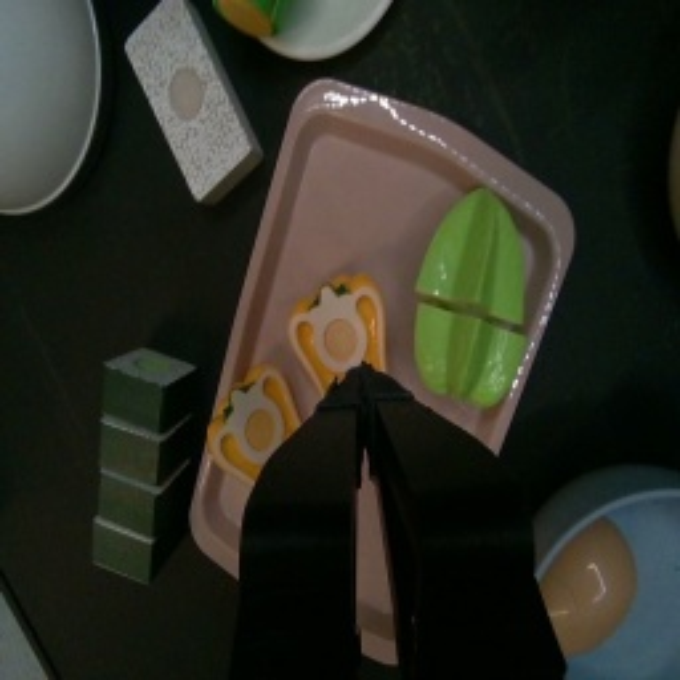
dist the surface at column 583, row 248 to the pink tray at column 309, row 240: 14 centimeters
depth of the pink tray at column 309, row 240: 23 centimeters
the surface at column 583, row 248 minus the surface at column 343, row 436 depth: 11 centimeters
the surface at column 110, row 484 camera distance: 23 centimeters
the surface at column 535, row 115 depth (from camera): 21 centimeters
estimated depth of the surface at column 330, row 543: 7 centimeters
